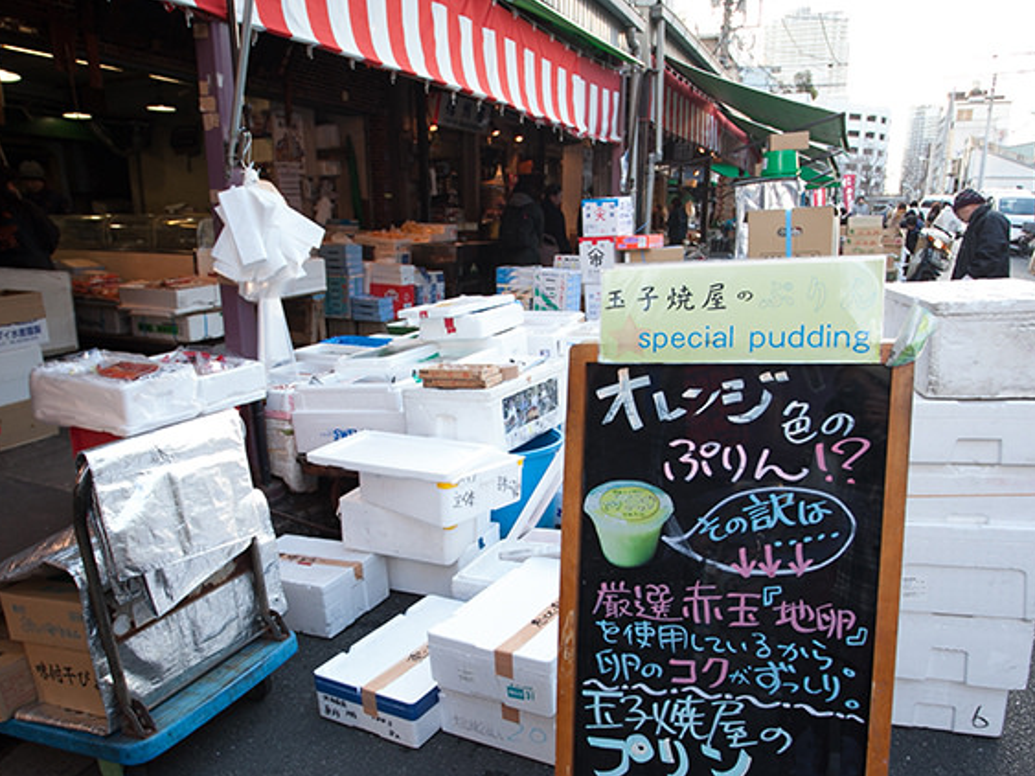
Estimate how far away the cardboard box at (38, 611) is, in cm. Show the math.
Opposite edges: (3, 615), (84, 615)
True span ≈ 28.8 cm
Apparent span = 84 − 3 = 81 px
Focal length ≈ 770 px
Depth = focal length × true span ÷ apparent span = 770 × 28.8 ÷ 81 = 273.8 cm
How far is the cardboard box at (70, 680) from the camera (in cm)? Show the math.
Opposite edges: (23, 644), (106, 716)
True span ≈ 39.6 cm
Apparent span = √((106 − 23)² + (716 − 644)²) = 110 px
Depth = focal length × true span ÷ apparent span = 770 × 39.6 ÷ 110 = 277.2 cm
